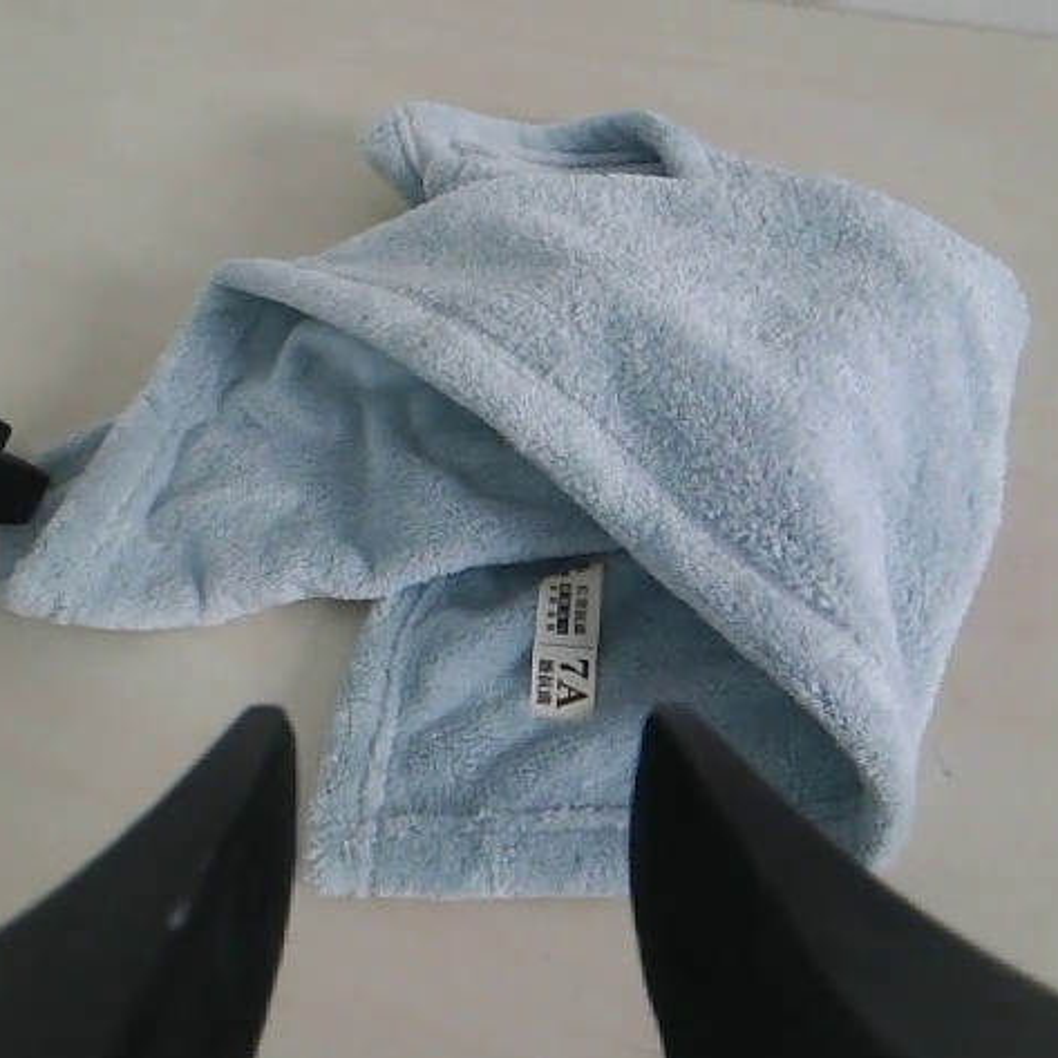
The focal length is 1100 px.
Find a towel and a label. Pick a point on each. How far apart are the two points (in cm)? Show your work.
Towel: at (640, 419), depth: about 34.0 cm
Label: at (571, 593), depth: about 36.3 cm
Difference in the image plane: about 5.9 cm
Depth difference = 36.3 - 34.0 = 2.3 cm
Straight-line distance = sqrt(difference in the image plane^2 + depth difference^2) = sqrt(5.9^2 + 2.3^2) = 6.3 cm
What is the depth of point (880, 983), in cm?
6.9
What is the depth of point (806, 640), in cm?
30.1
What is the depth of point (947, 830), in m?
0.32
